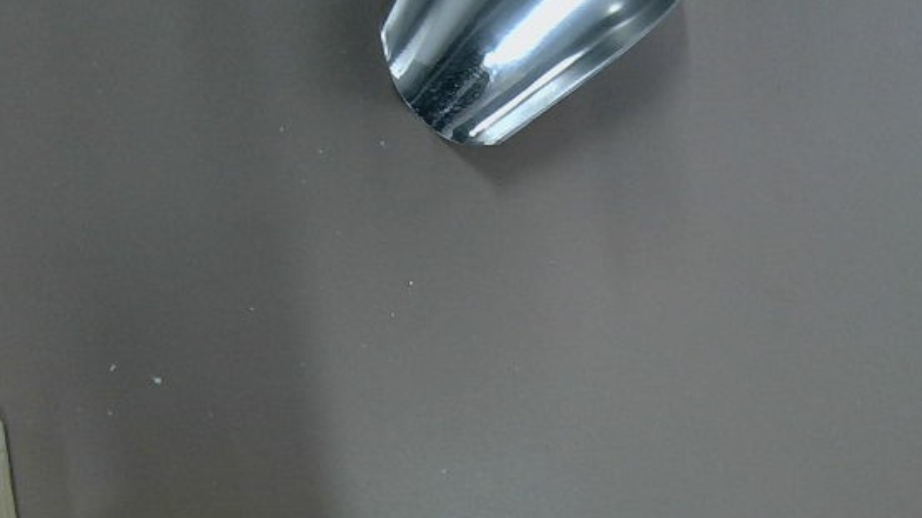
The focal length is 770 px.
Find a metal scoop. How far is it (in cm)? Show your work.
Location: (520, 0)
Opposite edges: (383, 26), (653, 26)
Size in the image = 653 − 383 = 270 px
Actual size ≈ 11.2 cm
Distance from the camera = focal length × actual size ÷ size in the image = 770 × 11.2 ÷ 270 = 31.9 cm
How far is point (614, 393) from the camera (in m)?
0.352
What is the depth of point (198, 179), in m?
0.335
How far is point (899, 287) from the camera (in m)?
0.359
